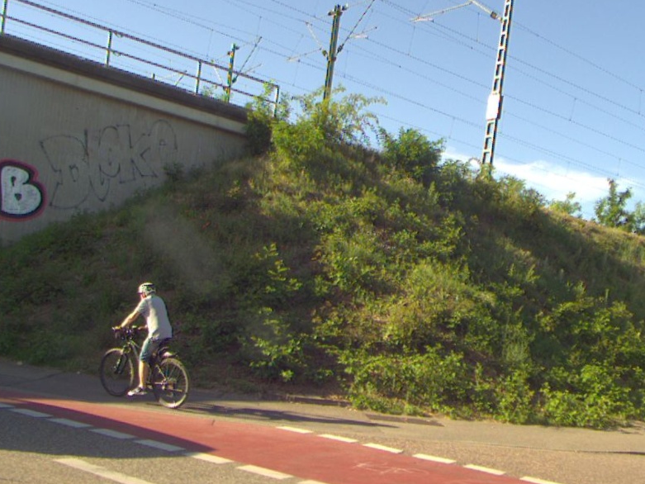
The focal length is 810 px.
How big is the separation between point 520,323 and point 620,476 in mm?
7751

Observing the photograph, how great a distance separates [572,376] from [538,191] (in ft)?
37.2

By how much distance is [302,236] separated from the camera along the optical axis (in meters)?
18.8

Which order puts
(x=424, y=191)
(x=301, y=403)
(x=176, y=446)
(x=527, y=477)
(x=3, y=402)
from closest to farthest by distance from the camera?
(x=176, y=446) < (x=527, y=477) < (x=3, y=402) < (x=301, y=403) < (x=424, y=191)

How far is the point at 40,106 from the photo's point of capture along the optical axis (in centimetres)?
2117

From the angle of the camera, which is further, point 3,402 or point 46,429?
point 3,402

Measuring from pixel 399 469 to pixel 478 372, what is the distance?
22.0 ft

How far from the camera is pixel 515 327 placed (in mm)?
16997

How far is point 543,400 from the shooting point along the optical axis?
50.5ft

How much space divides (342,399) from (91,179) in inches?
438

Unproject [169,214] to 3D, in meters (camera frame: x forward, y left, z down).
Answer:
(19.35, 3.53, -0.59)

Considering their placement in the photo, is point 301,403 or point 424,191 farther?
point 424,191

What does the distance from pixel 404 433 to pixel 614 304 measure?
15.6m

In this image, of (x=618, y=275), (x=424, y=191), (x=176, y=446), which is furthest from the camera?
(x=618, y=275)

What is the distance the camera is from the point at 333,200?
20791mm

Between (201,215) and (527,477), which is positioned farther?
(201,215)

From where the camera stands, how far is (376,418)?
12.5m

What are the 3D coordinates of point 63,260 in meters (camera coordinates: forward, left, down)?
(18.16, 5.63, 0.41)

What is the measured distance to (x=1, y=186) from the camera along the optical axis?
67.5 ft

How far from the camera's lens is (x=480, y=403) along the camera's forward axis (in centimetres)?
1435

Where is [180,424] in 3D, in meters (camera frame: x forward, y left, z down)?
(9.93, 1.75, 2.15)

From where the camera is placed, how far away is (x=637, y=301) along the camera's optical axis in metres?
26.3

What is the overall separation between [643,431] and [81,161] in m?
15.1
